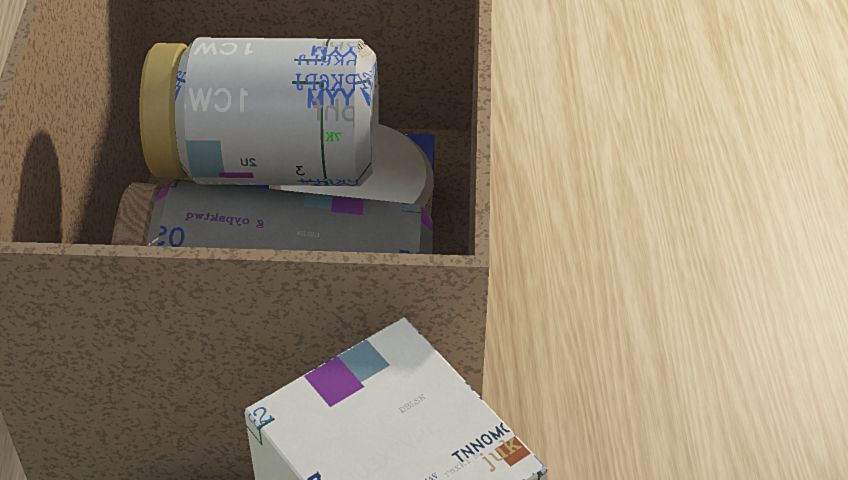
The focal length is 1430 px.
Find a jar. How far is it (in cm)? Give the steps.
Pixel: (261, 111)
Edges: (259, 38), (259, 184)
Size in pixels = 184 - 38 = 146 px
Real size ≈ 6.3 cm
Distance from the camera = focal length · real size / size in pixels = 1430 · 6.3 / 146 = 61.7 cm
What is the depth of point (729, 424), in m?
0.736
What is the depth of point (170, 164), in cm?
61.5
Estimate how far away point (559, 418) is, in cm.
73.9
